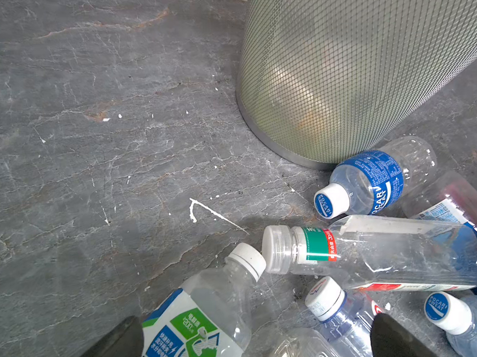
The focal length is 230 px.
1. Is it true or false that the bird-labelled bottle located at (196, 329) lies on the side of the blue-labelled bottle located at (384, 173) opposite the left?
False.
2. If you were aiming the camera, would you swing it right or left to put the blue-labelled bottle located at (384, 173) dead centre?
Right.
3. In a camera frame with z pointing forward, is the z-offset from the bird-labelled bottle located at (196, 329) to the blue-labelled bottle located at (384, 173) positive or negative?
Positive.
